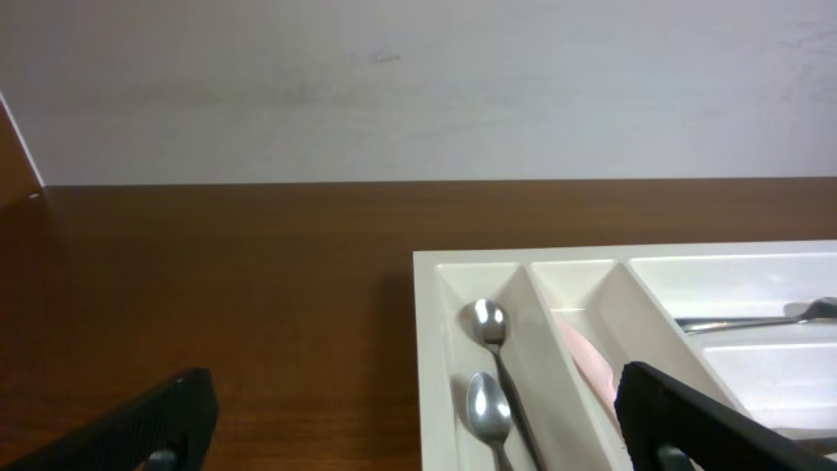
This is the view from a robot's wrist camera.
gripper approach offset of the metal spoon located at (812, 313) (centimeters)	22
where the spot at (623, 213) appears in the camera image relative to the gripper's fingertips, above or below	above
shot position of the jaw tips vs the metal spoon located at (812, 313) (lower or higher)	lower
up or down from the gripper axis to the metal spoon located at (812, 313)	down
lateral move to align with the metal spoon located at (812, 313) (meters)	right 0.33
